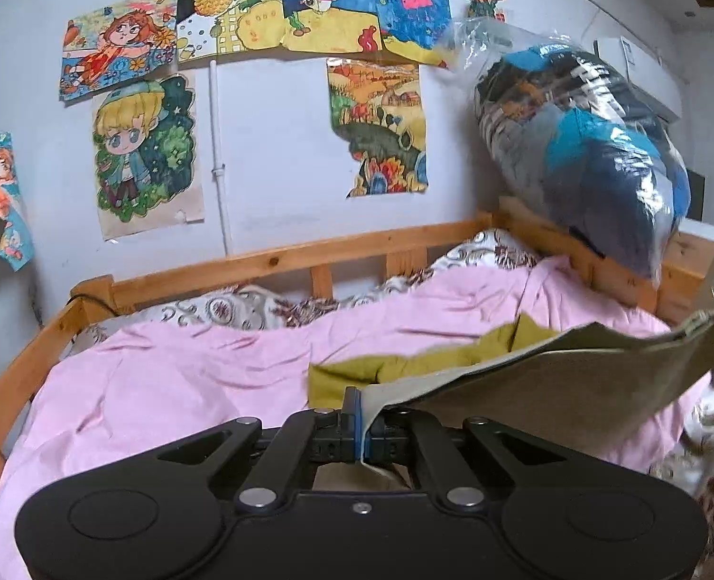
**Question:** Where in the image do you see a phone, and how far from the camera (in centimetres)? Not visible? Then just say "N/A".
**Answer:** N/A

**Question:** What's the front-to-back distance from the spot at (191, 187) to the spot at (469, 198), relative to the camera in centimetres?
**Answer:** 26.7 cm.

